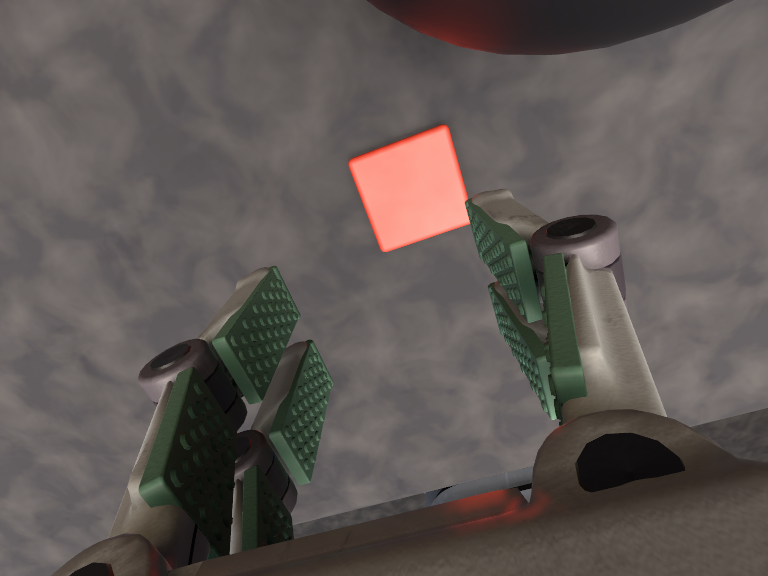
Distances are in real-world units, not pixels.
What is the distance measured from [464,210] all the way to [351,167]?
0.082 meters

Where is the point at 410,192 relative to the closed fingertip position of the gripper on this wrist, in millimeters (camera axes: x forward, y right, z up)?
(154, 15, 75)

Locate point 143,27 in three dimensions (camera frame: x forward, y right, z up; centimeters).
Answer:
(24.9, -14.4, 15.6)

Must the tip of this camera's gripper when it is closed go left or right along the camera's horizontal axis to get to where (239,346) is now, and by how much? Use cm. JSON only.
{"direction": "left", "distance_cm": 3.8}

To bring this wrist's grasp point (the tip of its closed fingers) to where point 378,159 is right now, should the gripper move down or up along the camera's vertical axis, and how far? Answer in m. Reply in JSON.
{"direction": "up", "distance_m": 0.095}

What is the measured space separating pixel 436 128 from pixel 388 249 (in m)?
0.087

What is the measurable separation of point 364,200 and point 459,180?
0.066m

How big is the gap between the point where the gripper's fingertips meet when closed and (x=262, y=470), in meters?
0.054

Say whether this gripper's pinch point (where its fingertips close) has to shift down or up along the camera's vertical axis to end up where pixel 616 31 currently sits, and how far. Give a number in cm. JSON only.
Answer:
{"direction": "up", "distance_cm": 8.7}

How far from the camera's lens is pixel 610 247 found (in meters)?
0.076

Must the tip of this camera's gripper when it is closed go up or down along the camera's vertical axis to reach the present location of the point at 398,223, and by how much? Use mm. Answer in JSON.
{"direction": "up", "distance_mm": 56}

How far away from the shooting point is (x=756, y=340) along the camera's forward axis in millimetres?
341

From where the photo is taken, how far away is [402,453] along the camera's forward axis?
1.295 ft

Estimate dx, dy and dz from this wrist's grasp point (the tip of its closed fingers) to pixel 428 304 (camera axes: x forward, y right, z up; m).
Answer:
(0.199, 0.032, -0.003)

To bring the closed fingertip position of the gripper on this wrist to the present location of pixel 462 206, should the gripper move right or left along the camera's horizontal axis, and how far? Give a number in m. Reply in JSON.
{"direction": "right", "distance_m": 0.051}

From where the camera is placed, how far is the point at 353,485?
41.3 cm

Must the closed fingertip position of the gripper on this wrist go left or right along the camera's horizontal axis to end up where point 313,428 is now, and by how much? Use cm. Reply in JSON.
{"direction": "left", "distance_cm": 2.4}

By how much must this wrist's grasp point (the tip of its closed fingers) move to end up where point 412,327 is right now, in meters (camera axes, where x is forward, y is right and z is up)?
(0.208, 0.020, -0.022)

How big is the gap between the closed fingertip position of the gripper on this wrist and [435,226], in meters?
0.176

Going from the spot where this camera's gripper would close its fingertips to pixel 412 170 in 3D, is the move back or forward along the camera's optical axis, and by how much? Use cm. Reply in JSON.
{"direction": "forward", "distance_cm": 14.8}
